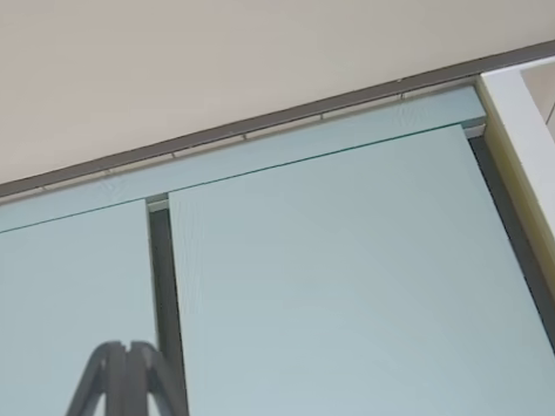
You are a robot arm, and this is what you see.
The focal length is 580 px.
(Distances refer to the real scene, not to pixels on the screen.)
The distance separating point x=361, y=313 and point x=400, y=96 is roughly 26.3 centimetres.
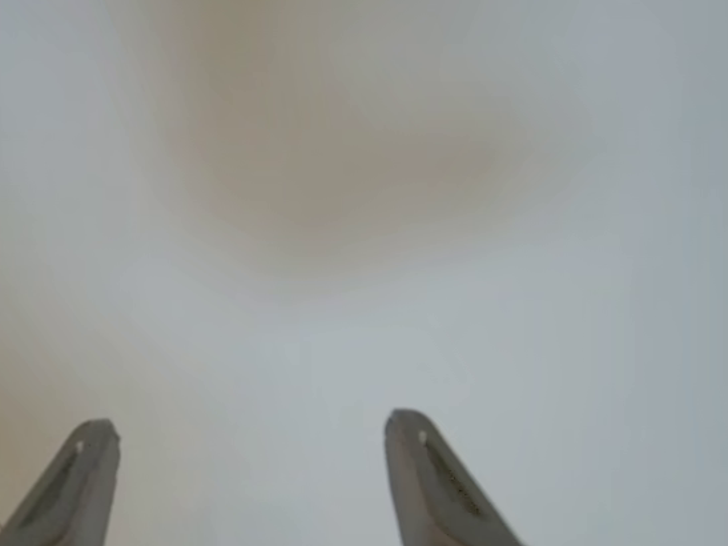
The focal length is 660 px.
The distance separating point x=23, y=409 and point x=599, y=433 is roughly 25.8 centimetres.
